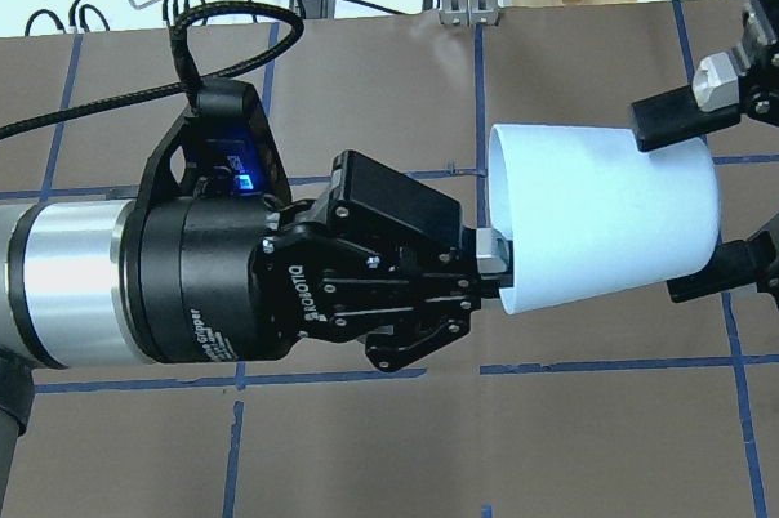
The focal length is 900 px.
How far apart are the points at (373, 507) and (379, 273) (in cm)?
47.6
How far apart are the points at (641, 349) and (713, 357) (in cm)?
6.9
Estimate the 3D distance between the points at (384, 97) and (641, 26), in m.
0.311
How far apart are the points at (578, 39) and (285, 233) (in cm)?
78.3
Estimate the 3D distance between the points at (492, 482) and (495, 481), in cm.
0.4
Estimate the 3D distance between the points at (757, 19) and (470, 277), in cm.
15.1
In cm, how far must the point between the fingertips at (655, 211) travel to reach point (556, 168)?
5.3
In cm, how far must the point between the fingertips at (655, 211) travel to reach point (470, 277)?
8.3
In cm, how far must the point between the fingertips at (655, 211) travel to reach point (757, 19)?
8.7
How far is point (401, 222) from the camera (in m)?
0.361
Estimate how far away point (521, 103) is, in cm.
102.0
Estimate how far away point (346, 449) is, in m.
0.860
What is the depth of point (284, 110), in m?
1.039
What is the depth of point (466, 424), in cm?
86.1
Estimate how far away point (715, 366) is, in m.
0.870
